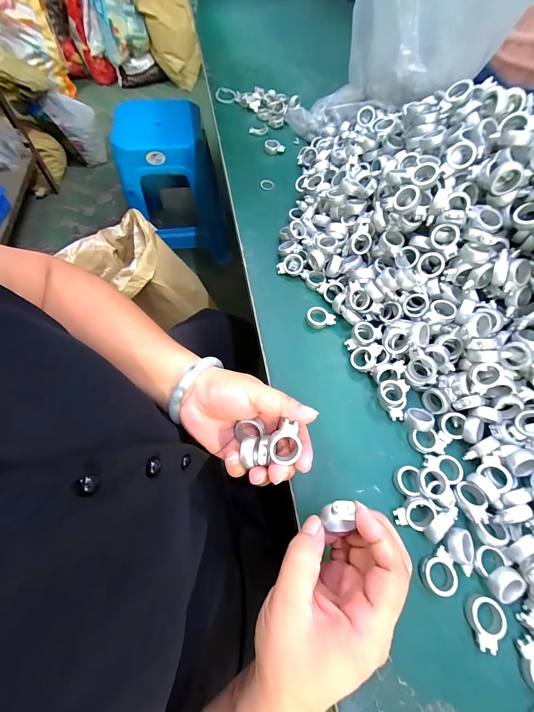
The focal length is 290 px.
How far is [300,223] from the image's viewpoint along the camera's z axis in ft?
1.275

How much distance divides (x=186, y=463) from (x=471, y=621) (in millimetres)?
255

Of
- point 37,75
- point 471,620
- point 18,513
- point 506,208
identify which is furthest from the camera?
point 37,75

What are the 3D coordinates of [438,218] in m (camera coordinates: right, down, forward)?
(0.176, -0.141, 0.296)

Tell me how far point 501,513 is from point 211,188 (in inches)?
55.68

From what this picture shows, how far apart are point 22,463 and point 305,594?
168 millimetres

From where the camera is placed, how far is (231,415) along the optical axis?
0.764 ft

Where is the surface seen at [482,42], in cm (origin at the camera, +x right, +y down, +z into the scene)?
(29.7, -43.1, 39.6)

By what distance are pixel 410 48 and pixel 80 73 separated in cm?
249.0

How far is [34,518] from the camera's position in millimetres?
127

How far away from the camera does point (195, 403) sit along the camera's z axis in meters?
0.240

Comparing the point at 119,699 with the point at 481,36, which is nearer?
the point at 119,699

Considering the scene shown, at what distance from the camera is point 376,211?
33.2 cm

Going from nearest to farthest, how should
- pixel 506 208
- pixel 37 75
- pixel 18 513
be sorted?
pixel 18 513, pixel 506 208, pixel 37 75

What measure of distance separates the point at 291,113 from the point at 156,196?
1051 mm

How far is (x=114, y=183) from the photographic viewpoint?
4.758ft

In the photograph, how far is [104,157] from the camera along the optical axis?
5.080ft

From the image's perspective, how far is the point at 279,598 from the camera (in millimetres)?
172

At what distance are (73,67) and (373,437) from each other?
2.831m

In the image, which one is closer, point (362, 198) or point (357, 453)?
point (357, 453)

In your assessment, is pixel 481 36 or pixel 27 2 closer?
pixel 481 36

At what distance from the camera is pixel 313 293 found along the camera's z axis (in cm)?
36.9

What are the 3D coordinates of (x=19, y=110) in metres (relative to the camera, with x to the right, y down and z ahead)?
(-1.164, -1.156, 1.357)
